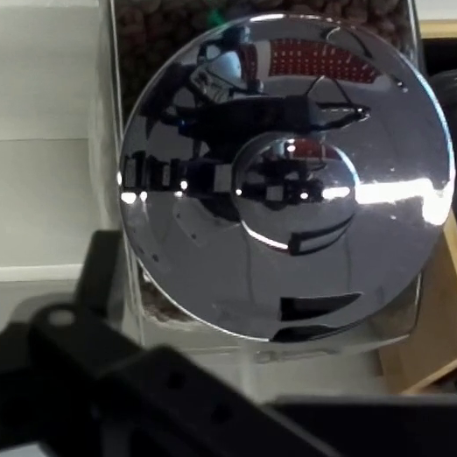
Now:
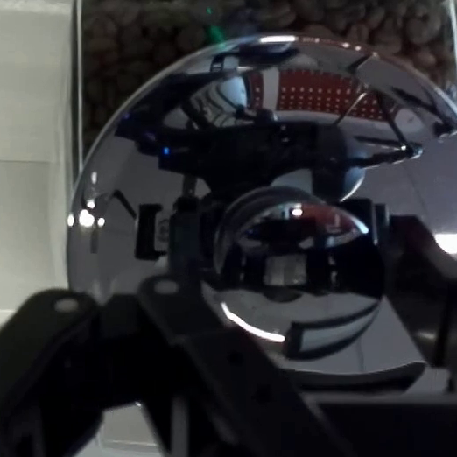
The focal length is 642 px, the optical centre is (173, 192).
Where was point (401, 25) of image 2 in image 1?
[366, 1]
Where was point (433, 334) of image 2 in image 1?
moved
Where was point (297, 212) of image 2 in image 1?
[290, 147]
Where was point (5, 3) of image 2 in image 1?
[43, 1]
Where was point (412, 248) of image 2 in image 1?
moved
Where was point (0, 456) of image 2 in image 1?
on the gripper
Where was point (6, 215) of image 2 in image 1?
[46, 185]
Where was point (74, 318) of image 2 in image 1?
on the gripper
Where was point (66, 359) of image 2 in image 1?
on the gripper
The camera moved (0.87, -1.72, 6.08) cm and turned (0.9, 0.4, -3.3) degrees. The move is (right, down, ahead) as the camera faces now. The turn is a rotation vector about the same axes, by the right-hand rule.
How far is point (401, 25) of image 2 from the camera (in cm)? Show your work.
Match in image 1: (366, 1)
Lens distortion: small
With the camera's turn undone = (366, 1) rotated by (-0.9, -0.4, 3.3) degrees = (371, 24)
Parallax in x = 371 - 401 = -30 px
Pixels from centre = 371 - 173 = 198 px
Depth = (focal length * move right - pixels from centre * move ahead) / parallax = (642 * 0.87 - 198 * 6.08) / (-30) = (558.54 - 1203.84) / (-30) = -645.3 / (-30) = 21.5 cm
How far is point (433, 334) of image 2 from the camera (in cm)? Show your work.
Match in image 1: it moved, so can't triangulate
Depth by eye ≈ 13.6 cm
